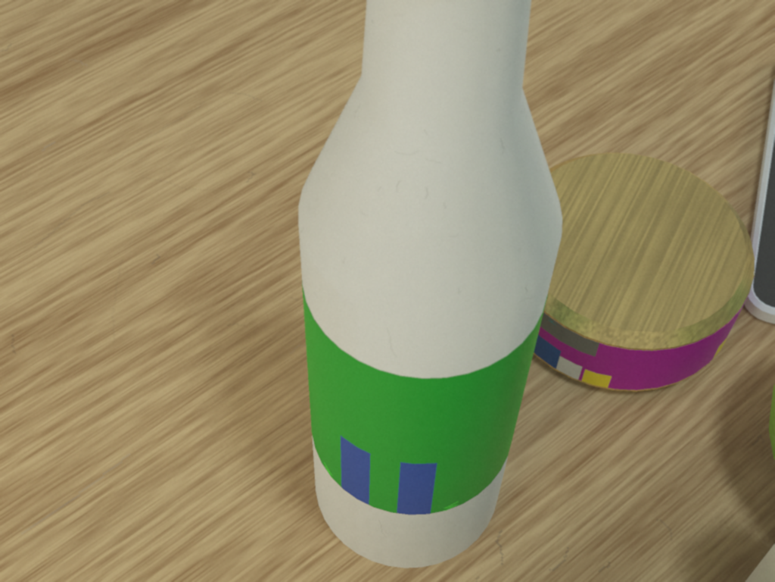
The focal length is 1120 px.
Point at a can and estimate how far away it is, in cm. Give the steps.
Position in the image: (641, 273)
Opposite edges: (637, 390), (656, 159)
Apparent size = sqrt((656 - 637)^2 + (390 - 159)^2) = 232 px
Actual size: about 8.5 cm
Depth = focal length * actual size / apparent size = 1120 * 8.5 / 232 = 41.0 cm
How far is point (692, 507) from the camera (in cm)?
36.5
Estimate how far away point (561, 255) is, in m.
0.379
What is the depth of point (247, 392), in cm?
38.6
